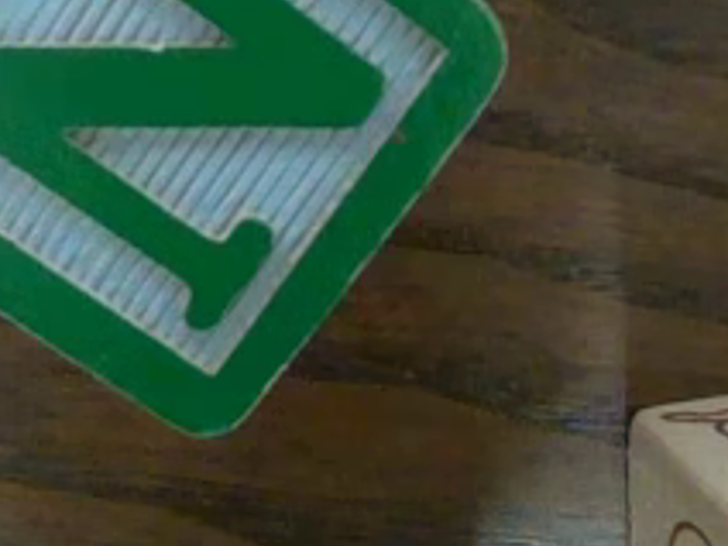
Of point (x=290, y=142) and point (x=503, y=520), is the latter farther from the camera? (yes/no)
Yes

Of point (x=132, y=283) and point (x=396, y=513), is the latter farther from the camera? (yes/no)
Yes

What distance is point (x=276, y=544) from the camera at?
10.0cm

